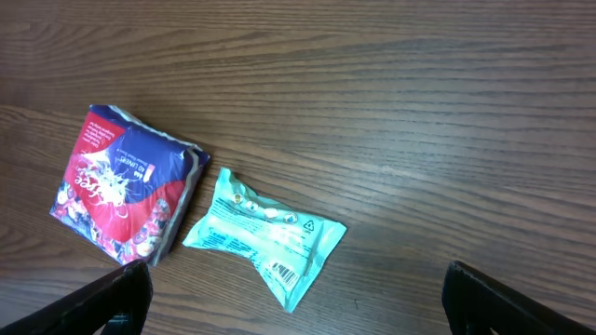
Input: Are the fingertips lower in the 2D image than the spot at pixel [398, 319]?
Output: no
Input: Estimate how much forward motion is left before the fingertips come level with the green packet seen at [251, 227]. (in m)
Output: 0.145
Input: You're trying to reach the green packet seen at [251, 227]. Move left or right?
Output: left
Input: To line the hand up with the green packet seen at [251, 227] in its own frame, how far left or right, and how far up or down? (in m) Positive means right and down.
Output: -0.039, 0.087
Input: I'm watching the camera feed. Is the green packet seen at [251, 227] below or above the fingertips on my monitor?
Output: above
